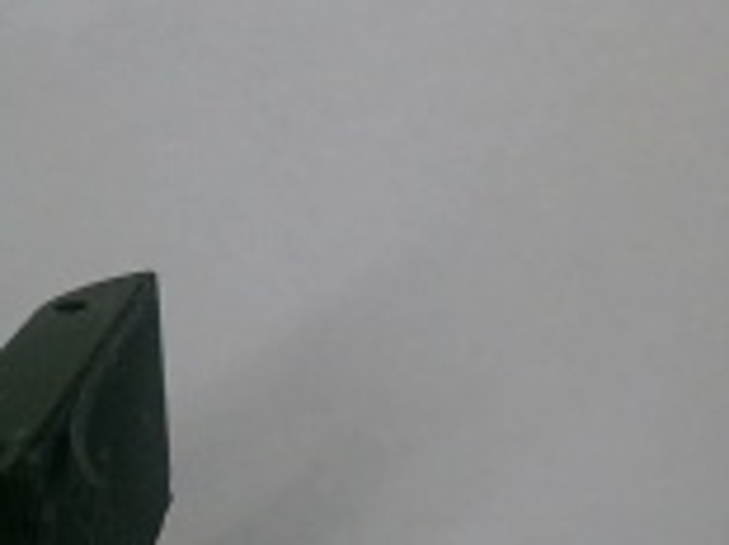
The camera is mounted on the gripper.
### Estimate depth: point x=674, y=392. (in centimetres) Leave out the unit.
18.6

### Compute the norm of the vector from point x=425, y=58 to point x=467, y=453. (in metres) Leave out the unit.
0.087

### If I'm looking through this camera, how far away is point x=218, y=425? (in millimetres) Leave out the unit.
158

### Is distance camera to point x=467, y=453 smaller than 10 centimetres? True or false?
false

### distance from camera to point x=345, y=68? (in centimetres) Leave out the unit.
20.5

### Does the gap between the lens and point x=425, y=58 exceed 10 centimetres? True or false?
true

